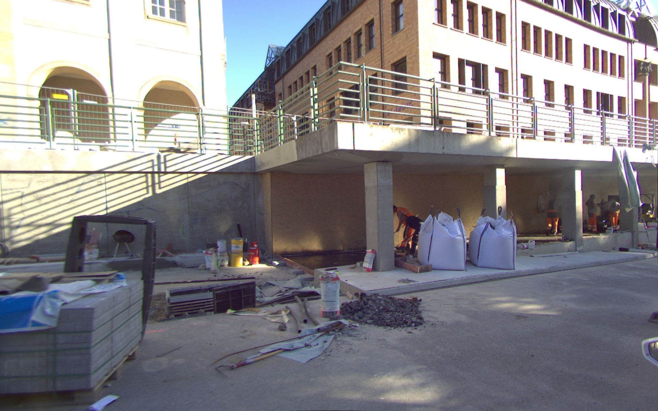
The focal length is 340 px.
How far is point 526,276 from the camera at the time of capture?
7.15 metres

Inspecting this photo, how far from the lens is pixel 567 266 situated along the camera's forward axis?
8.45 metres

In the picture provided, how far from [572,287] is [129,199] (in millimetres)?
10406

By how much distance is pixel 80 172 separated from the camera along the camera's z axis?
8.52 meters

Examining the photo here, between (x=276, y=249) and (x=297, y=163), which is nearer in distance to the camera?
(x=297, y=163)

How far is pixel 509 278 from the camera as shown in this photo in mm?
6911

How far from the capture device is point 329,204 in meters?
11.4

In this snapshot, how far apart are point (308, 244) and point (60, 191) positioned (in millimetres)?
6715

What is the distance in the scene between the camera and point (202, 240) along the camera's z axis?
33.0ft

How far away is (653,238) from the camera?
13.2 meters

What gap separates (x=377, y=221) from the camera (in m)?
7.33

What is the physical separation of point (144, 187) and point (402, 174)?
876 centimetres

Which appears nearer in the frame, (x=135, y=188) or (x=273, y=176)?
(x=135, y=188)

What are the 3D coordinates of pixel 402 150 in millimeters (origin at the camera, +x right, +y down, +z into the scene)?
(1561, -1219, 7405)

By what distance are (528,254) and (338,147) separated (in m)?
6.85

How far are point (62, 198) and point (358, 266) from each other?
7459 mm

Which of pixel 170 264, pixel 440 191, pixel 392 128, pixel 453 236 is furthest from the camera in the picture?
pixel 440 191

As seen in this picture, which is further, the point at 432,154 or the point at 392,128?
the point at 432,154

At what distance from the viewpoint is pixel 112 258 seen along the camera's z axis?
27.3ft

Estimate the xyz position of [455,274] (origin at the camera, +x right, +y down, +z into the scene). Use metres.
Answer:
(2.57, 1.32, 6.99)

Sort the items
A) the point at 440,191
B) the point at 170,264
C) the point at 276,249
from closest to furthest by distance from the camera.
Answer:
the point at 170,264
the point at 276,249
the point at 440,191

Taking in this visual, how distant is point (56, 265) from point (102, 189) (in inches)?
80.6

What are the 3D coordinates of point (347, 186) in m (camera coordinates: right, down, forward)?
(0.57, -0.71, 11.78)
